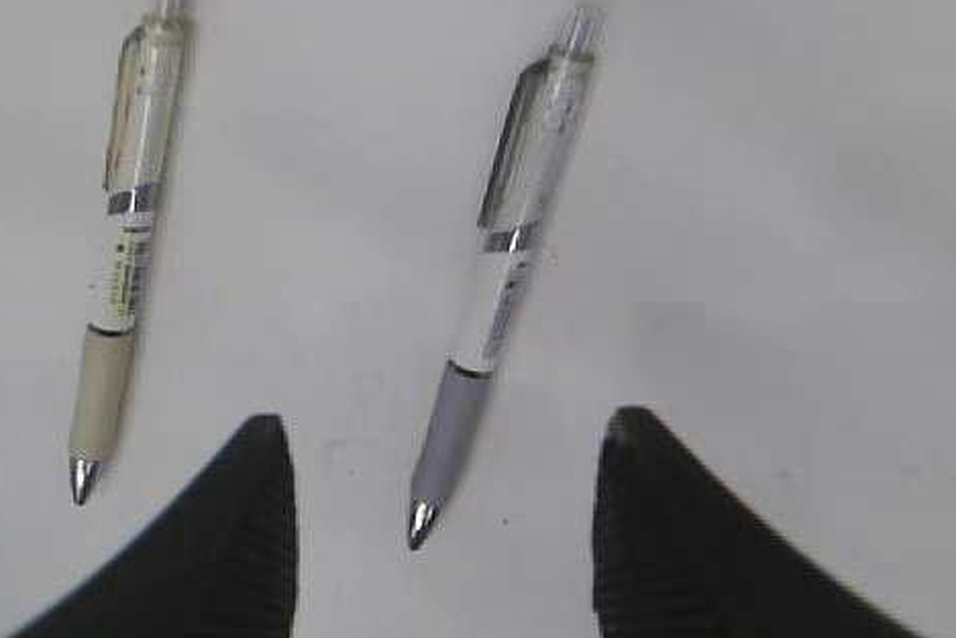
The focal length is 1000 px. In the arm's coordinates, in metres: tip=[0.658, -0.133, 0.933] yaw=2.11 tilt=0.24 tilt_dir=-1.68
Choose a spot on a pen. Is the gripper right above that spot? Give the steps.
Pen: pixel (541, 111)
Going straight down, the gripper lands at: (530, 193)
Offset right in the picture ≈ 0.002 m
Offset up in the picture ≈ 0.020 m
Picture right, in the arm's axes = (cos(yaw), sin(yaw)) = (cos(2.11), sin(2.11)) = (-0.513, 0.858)
Picture up, in the arm's axes = (-sin(yaw), cos(yaw)) = (-0.858, -0.513)
Move = offset right × picture right + offset up × picture up = 0.002 × (-0.513, 0.858) + 0.020 × (-0.858, -0.513) = (-0.018, -0.009) m
New position = tip + move = (0.658, -0.133) + (-0.018, -0.009) = (0.640, -0.142) m
Length of the move = √((-0.018)² + (-0.009)²) = 0.02012 m
Lined up (within 0.02 m)? 0.02012 ≥ 0.02, so no
